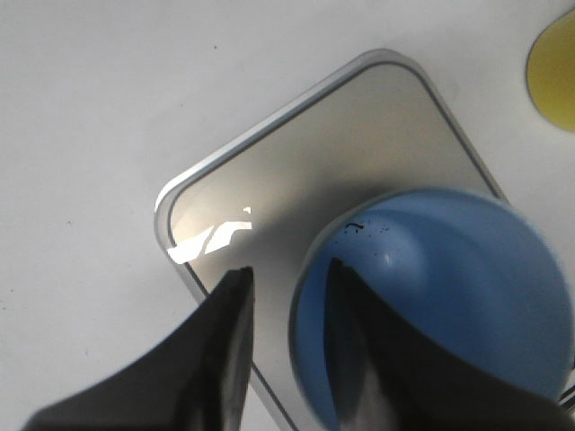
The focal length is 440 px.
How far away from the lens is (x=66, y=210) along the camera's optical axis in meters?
0.226

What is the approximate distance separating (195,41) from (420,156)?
0.416 ft

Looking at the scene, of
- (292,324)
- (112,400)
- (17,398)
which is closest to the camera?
(112,400)

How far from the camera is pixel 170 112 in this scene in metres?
0.227

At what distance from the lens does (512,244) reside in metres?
0.125

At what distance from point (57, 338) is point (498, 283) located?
20.8 cm

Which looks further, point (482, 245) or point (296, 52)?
point (296, 52)

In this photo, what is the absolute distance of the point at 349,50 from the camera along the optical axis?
0.230 metres

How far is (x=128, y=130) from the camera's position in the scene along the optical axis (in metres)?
0.227

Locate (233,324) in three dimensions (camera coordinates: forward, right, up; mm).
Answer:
(92, -11, -27)

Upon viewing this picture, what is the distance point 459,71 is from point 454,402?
20.6cm

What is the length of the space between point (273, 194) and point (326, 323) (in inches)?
3.21

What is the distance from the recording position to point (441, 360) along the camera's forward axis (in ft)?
0.246

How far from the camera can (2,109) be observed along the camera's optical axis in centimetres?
22.4

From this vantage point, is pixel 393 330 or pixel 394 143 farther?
pixel 394 143

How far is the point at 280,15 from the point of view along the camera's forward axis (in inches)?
9.00

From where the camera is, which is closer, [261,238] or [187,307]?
[261,238]

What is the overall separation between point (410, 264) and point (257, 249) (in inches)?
2.63

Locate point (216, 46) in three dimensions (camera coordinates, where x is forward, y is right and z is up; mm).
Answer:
(227, -37, 77)

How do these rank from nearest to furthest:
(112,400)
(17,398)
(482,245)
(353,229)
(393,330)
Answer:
1. (112,400)
2. (393,330)
3. (482,245)
4. (353,229)
5. (17,398)

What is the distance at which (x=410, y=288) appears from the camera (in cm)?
19.1

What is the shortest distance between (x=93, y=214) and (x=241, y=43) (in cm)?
11.6

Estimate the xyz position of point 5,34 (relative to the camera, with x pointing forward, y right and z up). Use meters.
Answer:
(0.224, -0.143, 0.081)
